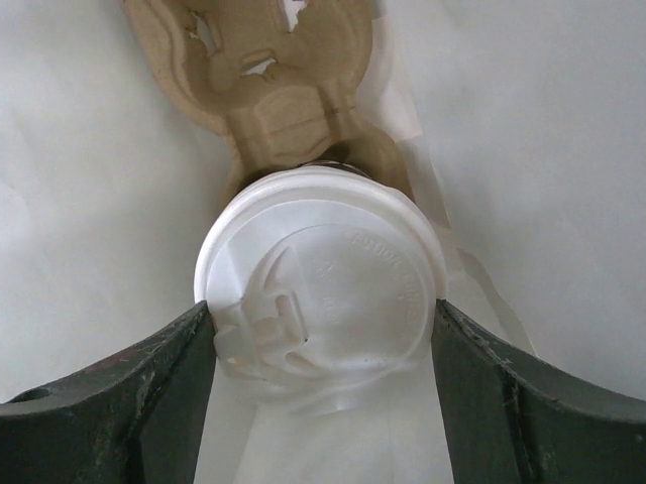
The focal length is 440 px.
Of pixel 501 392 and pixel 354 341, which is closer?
pixel 501 392

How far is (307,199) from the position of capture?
0.12 metres

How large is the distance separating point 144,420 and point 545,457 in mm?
69

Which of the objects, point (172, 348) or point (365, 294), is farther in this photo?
point (365, 294)

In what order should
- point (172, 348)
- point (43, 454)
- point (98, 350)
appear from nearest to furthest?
point (43, 454) → point (172, 348) → point (98, 350)

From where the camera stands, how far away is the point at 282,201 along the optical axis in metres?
0.12

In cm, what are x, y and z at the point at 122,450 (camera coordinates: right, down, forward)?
(-3.4, 3.5, 7.4)

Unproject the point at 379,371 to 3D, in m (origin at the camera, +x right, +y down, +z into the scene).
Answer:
(0.019, 0.043, 0.143)

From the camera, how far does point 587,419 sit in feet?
0.17

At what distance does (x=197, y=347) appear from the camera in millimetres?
114

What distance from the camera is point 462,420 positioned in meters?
0.10

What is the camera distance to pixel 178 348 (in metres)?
0.10

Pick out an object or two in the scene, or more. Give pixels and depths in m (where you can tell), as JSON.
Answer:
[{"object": "takeout coffee cup", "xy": [320, 272], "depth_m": 0.134}, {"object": "brown pulp tray", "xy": [264, 81]}]

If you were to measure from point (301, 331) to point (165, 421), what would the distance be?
57 mm

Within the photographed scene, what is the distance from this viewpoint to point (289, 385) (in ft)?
0.47

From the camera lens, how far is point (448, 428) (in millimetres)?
118

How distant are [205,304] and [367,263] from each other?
1.99 inches
